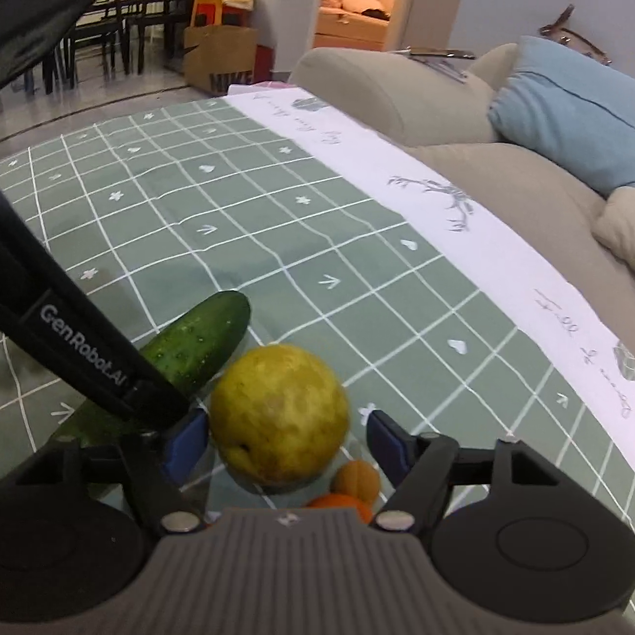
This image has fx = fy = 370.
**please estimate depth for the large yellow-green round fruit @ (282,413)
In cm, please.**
Approximately 12.1 cm

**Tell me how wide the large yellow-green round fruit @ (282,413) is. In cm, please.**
Approximately 5.2 cm

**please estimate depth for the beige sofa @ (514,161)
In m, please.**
Approximately 0.537 m

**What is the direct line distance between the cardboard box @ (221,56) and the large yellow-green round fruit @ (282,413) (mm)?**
Approximately 1853 mm

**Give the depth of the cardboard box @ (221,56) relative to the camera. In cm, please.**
Approximately 136.9 cm

